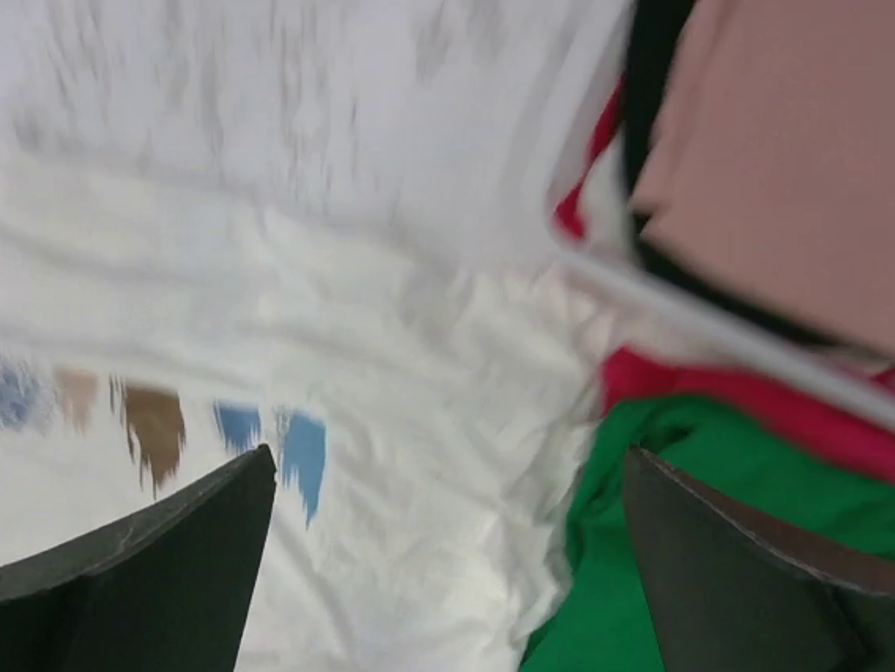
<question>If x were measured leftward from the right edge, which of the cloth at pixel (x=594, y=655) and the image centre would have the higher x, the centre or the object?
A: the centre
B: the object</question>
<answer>A: the centre</answer>
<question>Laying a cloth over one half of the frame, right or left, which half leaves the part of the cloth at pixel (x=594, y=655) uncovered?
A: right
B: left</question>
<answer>B: left</answer>
